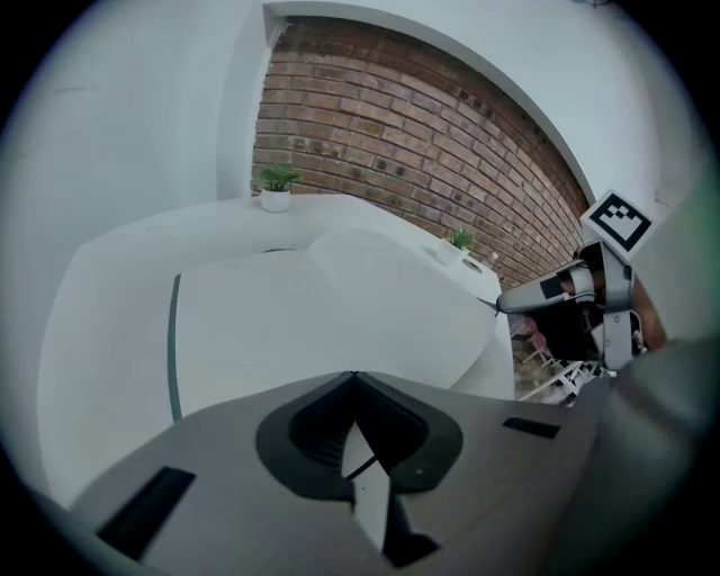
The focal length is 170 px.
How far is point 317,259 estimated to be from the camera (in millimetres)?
207

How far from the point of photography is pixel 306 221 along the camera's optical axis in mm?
306

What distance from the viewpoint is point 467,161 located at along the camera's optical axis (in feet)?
1.786

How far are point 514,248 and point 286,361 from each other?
1253mm

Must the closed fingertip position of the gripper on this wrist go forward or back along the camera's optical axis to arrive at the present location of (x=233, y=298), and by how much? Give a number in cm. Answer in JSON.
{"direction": "forward", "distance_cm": 2.2}

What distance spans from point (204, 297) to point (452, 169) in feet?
2.834

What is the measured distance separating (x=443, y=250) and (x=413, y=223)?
0.462m

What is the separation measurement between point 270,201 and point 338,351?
0.305 metres

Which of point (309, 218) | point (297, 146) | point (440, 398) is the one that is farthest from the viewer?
point (297, 146)

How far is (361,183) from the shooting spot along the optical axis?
61.8cm

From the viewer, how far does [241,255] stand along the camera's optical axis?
0.178 metres

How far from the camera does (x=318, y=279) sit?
0.605 ft

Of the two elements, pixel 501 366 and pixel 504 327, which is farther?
pixel 504 327

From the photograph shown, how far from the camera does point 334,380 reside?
0.093m

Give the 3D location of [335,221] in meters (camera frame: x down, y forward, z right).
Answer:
(-0.143, 0.349, -0.047)

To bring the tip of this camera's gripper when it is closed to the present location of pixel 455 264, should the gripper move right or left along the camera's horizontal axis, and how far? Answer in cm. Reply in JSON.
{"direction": "right", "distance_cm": 21.9}

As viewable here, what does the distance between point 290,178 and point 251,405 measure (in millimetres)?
350

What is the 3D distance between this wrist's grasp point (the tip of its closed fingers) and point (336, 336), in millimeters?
38

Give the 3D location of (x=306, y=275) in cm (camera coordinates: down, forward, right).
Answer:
(-1.4, 18.4, -5.7)

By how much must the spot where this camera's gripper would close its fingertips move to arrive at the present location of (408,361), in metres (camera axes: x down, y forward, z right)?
(0.009, 0.023, 0.035)

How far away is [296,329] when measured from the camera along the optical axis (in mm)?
130

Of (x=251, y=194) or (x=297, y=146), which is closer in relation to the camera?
(x=297, y=146)

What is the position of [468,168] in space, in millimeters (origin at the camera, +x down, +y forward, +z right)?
(-512, 562, 475)

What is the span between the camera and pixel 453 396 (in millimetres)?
68

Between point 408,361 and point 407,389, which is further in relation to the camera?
point 408,361

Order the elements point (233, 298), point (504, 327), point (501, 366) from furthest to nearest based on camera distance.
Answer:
point (504, 327)
point (501, 366)
point (233, 298)
